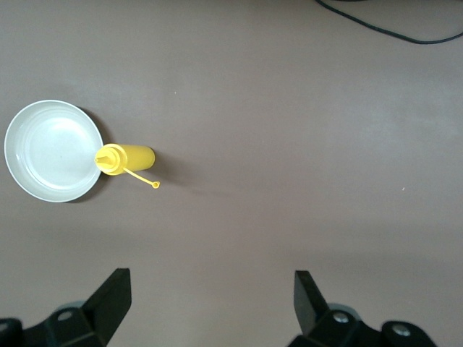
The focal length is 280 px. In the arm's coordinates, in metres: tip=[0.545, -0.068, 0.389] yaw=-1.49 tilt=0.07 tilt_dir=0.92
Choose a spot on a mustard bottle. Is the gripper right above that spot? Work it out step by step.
Mustard bottle: pixel (129, 159)
Going straight down, the gripper lands at: (236, 190)
Error right in the image ≈ -0.160 m
Error up in the image ≈ 0.067 m
Image right, in the arm's axes = (cos(yaw), sin(yaw)) = (cos(-1.49), sin(-1.49)) = (0.081, -0.997)
Image up, in the arm's axes = (-sin(yaw), cos(yaw)) = (0.997, 0.081)
Move = error right × image right + error up × image up = -0.160 × (0.081, -0.997) + 0.067 × (0.997, 0.081) = (0.054, 0.165) m
New position = tip + move = (0.545, -0.068) + (0.054, 0.165) = (0.599, 0.097) m
Length of the move = √(0.054² + 0.165²) = 0.174 m
Lined up (within 0.02 m)? 0.174 ≥ 0.02, so no
